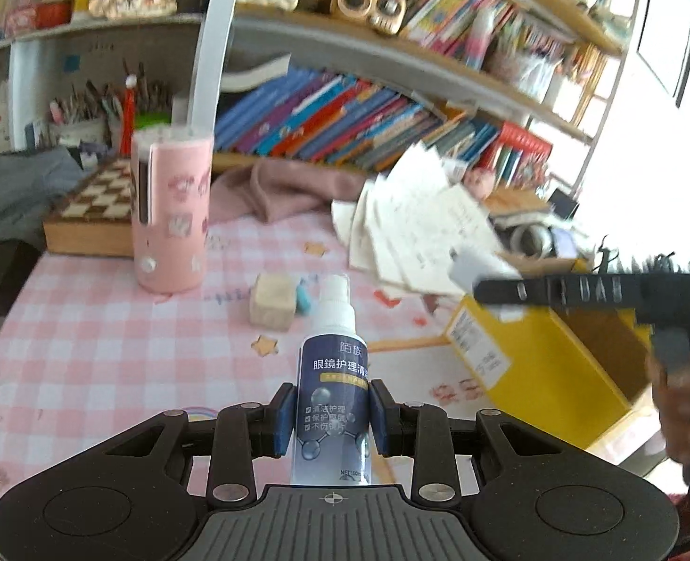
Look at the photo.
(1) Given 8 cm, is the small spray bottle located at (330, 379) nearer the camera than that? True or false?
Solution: false
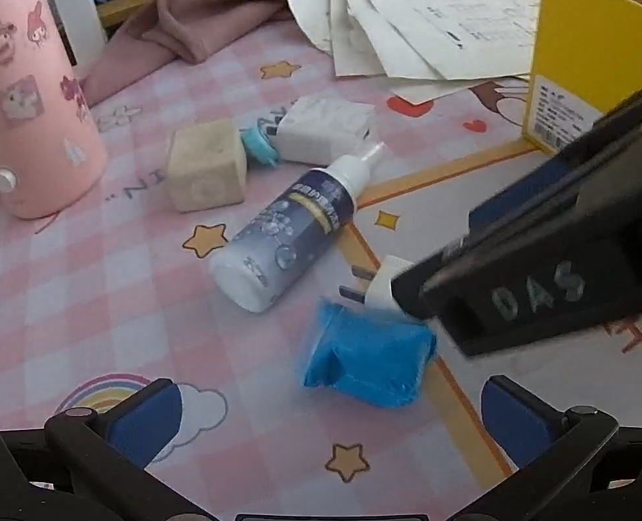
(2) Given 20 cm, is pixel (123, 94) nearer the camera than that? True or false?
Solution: false
